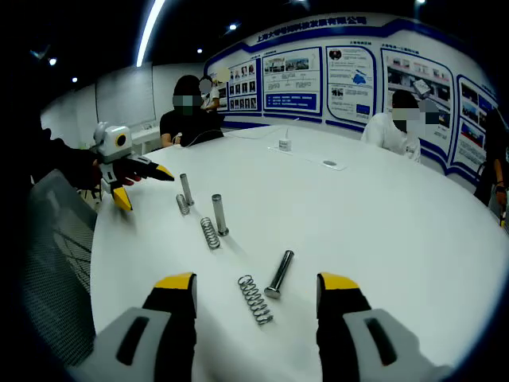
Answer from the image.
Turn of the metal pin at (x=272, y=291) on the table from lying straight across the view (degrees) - 67 degrees
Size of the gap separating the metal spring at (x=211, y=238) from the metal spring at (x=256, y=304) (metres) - 0.05 metres
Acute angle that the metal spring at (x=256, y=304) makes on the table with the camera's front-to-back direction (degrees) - 21 degrees
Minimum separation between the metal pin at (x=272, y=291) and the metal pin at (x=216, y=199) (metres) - 0.08 metres
